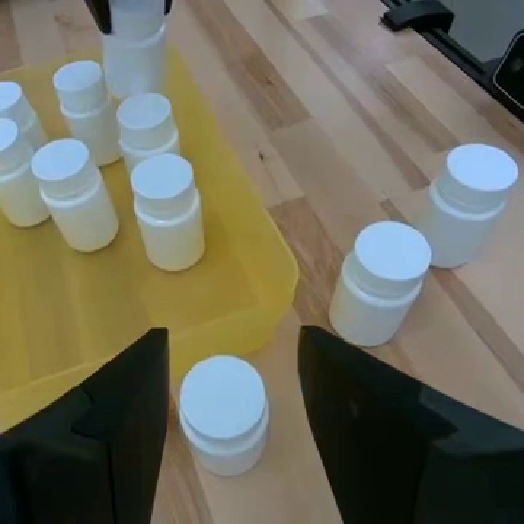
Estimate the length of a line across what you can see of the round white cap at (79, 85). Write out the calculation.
Real size ≈ 3.8 cm
Endpoints: (74, 61), (85, 111)
Size in the image = sqrt((85 - 74)^2 + (111 - 61)^2) = 51 px
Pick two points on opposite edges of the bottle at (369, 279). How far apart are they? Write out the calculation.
Real size ≈ 3.9 cm
Endpoints: (342, 265), (413, 301)
Size in the image = sqrt((413 - 342)^2 + (301 - 265)^2) = 80 px
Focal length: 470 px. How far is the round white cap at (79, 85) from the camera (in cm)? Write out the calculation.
Distance from the camera = focal length * real size / size in the image = 470 * 3.8 / 51 = 35.0 cm
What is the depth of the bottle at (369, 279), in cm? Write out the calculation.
Distance from the camera = focal length * real size / size in the image = 470 * 3.9 / 80 = 22.9 cm
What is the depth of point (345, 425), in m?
0.080
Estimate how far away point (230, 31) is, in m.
0.470
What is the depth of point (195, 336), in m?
0.224
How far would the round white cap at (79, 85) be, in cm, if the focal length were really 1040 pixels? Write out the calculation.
Distance from the camera = focal length * real size / size in the image = 1040 * 3.8 / 51 = 77.5 cm
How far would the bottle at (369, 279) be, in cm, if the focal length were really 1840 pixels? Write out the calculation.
Distance from the camera = focal length * real size / size in the image = 1840 * 3.9 / 80 = 89.7 cm
